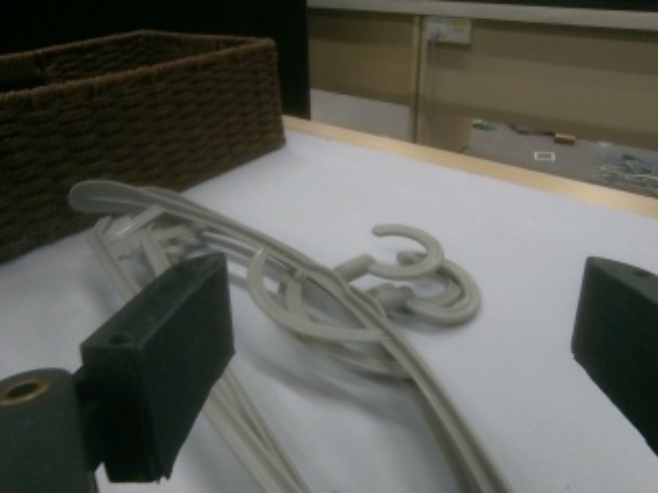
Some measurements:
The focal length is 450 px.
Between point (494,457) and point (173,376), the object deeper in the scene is point (494,457).
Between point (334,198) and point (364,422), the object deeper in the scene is point (334,198).
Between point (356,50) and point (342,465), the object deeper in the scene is point (356,50).
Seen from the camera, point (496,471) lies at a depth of nineteen centimetres.
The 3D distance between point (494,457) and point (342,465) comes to seven centimetres.
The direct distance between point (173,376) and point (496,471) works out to seventeen centimetres.
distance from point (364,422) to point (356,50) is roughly one hundred ninety-one centimetres
